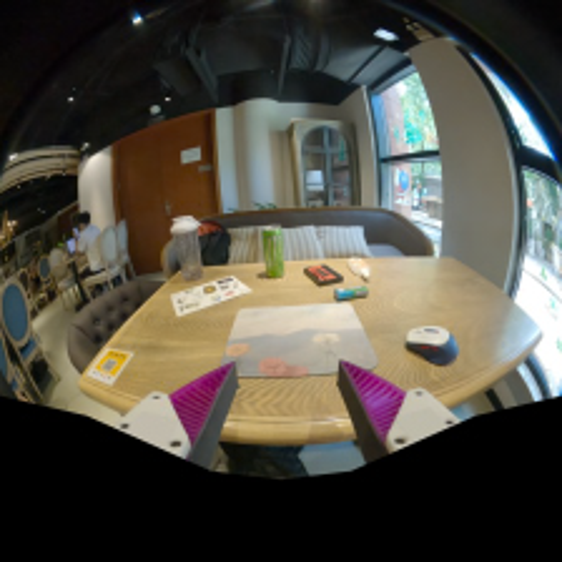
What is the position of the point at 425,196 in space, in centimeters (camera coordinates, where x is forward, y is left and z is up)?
(160.4, -133.8, 77.6)

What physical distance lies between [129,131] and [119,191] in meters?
1.132

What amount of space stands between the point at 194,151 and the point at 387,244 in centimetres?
293.5

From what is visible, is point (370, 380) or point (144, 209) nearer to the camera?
point (370, 380)

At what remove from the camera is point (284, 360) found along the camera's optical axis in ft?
1.131

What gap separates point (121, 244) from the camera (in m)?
2.565

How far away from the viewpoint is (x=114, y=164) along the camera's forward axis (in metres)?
2.407

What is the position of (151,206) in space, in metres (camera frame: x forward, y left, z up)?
(2.875, 2.037, 1.155)

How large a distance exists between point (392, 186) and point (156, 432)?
8.884ft

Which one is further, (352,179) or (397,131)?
(352,179)

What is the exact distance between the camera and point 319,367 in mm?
321

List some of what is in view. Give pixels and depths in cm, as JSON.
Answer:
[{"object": "grey sofa", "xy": [314, 234], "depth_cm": 152.7}, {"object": "yellow booklet", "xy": [109, 367], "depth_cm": 30.7}, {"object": "round wooden tabletop", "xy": [377, 322], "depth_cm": 41.7}, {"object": "green cup", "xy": [274, 252], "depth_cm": 64.2}, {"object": "dark book", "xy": [322, 274], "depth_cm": 63.2}, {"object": "mouse", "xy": [432, 344], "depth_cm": 28.8}]

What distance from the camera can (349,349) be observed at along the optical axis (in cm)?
35.1

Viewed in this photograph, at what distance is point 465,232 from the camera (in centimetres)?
100.9

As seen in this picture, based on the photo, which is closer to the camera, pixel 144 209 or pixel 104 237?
pixel 104 237

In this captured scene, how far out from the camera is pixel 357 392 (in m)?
0.104

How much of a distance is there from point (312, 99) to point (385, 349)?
11.929 feet

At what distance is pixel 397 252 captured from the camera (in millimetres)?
1372
